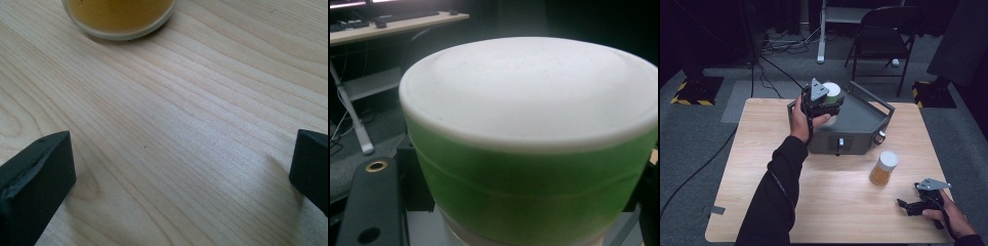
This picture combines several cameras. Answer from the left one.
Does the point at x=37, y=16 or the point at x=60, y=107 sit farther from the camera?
the point at x=37, y=16
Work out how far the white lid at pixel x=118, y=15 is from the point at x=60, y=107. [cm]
5.2 cm
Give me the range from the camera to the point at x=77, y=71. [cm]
11.6 cm
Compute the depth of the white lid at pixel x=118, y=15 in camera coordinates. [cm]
10.3 cm
